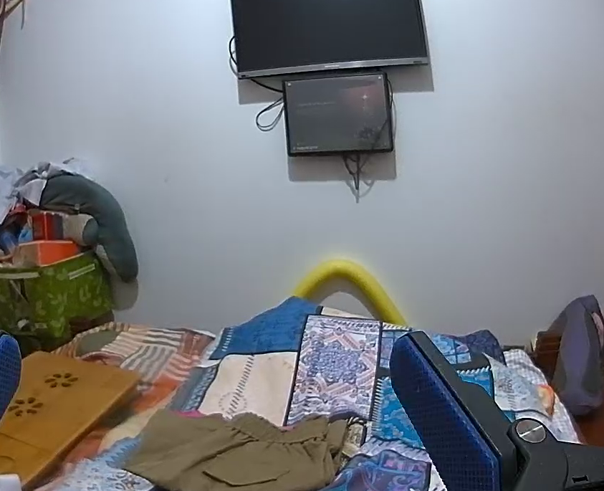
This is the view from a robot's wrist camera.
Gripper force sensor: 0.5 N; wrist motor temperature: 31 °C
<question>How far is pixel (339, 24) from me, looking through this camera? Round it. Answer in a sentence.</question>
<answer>From the lens, pixel (339, 24) is about 147 cm away.</answer>
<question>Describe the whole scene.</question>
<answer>A bed covered with patterned, patchwork-style fabric stands against a pale wall, with brown clothing and a wooden board lying on it. A dark screen and a smaller dark panel are mounted on the wall, and a green bag piled with items is on the left. Parts of a gripper with blue pads show at the edges of the picture.</answer>
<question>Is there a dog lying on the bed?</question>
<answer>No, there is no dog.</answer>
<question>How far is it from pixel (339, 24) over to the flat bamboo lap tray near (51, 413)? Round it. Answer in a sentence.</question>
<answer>The real-world distance between pixel (339, 24) and the flat bamboo lap tray near (51, 413) is approximately 150 cm.</answer>
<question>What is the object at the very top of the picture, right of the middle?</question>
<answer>It is a flat black screen that looks like a television.</answer>
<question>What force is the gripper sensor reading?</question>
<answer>0.5 N</answer>
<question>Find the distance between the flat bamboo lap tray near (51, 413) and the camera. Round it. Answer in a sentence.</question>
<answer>Relative to the camera, the flat bamboo lap tray near (51, 413) sits at a depth of 74 cm.</answer>
